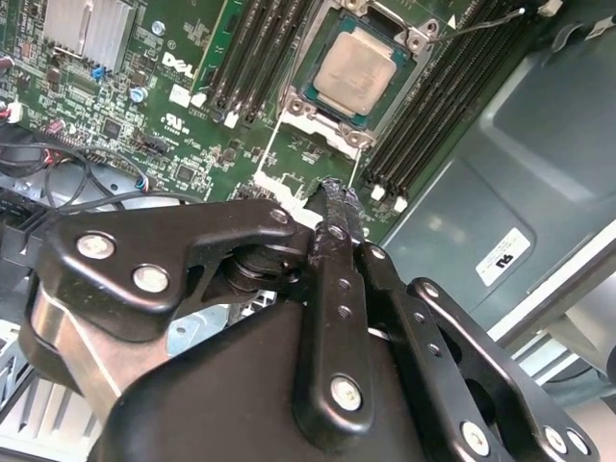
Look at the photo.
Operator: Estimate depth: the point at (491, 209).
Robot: 0.215 m
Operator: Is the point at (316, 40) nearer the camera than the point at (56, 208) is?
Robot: yep
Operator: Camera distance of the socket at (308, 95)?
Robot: 0.252 m
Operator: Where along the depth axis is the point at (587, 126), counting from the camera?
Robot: 0.183 m
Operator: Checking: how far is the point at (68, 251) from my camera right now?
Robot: 0.064 m
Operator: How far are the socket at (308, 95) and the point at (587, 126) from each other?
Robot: 0.156 m
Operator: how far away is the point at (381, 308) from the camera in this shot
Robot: 0.101 m
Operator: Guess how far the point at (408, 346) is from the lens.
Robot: 0.083 m
